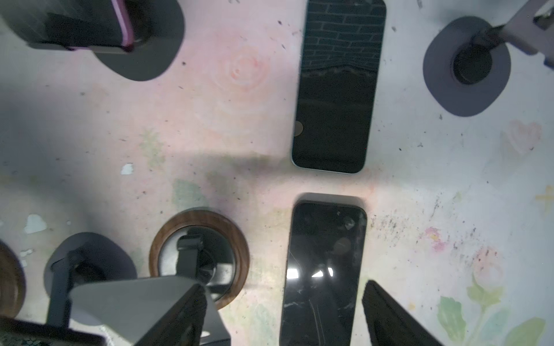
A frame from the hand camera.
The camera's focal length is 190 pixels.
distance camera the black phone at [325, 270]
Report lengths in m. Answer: 0.188 m
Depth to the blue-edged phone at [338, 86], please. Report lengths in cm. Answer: 17.7 cm
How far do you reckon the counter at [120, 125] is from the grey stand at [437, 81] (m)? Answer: 0.302 m
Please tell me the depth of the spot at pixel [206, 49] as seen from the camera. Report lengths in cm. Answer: 17.8 cm
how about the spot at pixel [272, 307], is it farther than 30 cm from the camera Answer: no
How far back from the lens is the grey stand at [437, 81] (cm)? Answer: 18.8 cm
